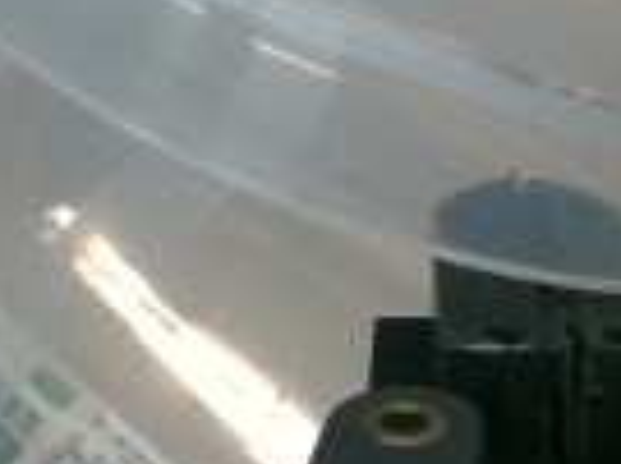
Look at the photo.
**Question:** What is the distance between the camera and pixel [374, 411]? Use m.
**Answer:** 0.076

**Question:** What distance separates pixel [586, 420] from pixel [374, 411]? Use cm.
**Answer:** 1.9

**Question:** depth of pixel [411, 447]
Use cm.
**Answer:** 7.1

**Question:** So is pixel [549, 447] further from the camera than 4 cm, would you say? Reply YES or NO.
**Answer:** YES

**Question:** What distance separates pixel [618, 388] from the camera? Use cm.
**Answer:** 8.0

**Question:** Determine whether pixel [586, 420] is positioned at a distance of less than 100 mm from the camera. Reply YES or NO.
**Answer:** YES

